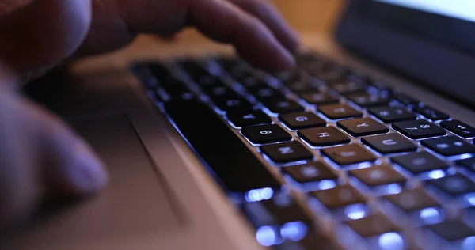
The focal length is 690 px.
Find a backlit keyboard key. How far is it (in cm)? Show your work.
Position in the image: (275, 211)
Edge pixels: (244, 210), (311, 217)
Size in pixels = √((311 − 244)² + (217 − 210)²) = 67 px
True size ≈ 1.8 cm
Depth = focal length × true size ÷ size in pixels = 690 × 1.8 ÷ 67 = 18.5 cm
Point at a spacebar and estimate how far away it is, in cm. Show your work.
Position in the image: (220, 148)
Edge pixels: (168, 103), (277, 188)
Size in pixels = √((277 − 168)² + (188 − 103)²) = 138 px
True size ≈ 4.6 cm
Depth = focal length × true size ÷ size in pixels = 690 × 4.6 ÷ 138 = 23.0 cm
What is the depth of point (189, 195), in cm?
19.8
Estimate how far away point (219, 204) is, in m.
0.193
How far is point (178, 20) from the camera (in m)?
0.308
